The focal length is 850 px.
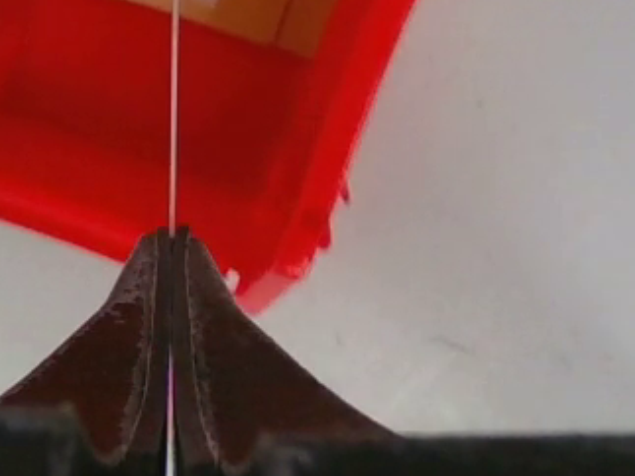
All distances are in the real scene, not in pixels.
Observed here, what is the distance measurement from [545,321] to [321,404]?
256 mm

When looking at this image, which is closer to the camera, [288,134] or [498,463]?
[498,463]

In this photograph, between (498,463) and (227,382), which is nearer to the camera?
(498,463)

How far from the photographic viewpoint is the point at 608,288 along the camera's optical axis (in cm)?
31.9

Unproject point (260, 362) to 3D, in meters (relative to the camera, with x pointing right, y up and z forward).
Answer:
(-0.006, -0.013, 0.093)

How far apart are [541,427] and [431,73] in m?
0.14

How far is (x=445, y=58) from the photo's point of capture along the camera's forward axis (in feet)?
0.94

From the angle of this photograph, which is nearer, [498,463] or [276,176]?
[498,463]

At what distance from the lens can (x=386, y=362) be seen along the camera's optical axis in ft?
1.08

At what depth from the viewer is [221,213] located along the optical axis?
28.1 centimetres

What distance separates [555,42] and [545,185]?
0.162 ft

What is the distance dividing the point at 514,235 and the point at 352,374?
0.259 feet

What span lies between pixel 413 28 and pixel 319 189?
9.0 cm

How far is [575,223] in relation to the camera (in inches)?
12.21

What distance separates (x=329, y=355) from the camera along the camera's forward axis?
329 millimetres

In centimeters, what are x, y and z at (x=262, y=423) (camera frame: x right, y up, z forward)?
(-0.5, -1.6, 7.6)

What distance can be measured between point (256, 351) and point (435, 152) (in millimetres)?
213

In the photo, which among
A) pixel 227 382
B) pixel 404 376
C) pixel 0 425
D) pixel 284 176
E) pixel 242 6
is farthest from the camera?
pixel 404 376

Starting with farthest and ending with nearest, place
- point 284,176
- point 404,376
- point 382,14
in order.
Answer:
point 404,376
point 284,176
point 382,14

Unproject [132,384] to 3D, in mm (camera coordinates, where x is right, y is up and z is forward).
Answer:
(-19, -15, 84)

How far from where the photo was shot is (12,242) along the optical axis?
12.19 inches

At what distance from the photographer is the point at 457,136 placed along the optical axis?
29.8 cm

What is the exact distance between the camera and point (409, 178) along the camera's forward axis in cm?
30.3
